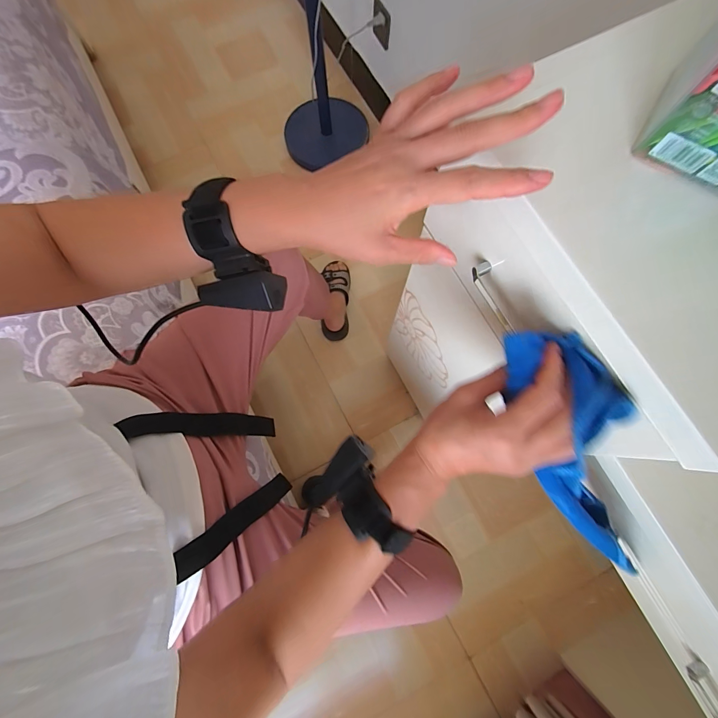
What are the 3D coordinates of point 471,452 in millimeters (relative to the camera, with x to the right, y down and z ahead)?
(87, 72, 266)

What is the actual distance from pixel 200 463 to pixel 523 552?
867 millimetres

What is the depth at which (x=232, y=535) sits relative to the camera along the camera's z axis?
0.40 meters

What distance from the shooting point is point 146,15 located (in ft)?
4.67

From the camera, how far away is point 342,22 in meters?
1.10

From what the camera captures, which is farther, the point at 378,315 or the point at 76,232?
the point at 378,315

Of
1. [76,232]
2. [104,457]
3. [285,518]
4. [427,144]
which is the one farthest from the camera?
[285,518]

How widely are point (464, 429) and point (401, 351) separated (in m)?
0.75

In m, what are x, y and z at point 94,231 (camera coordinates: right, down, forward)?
(-0.198, -0.095, 0.258)

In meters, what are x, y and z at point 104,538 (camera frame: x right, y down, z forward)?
(-0.150, 0.105, 0.203)

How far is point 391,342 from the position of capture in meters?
1.02

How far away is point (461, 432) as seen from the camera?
26.7 cm

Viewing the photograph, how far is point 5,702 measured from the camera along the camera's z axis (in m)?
0.14

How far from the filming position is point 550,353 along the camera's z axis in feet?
0.85

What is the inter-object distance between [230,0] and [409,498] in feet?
6.47

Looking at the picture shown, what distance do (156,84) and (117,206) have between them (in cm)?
168.0

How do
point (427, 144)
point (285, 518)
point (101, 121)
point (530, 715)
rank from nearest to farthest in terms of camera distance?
point (427, 144) < point (285, 518) < point (530, 715) < point (101, 121)

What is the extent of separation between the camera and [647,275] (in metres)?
0.43

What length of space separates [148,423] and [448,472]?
12.46 inches

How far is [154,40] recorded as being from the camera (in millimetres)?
1415

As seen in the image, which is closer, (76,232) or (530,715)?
(76,232)

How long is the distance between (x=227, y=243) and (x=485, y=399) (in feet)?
0.77

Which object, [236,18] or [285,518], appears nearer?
[285,518]
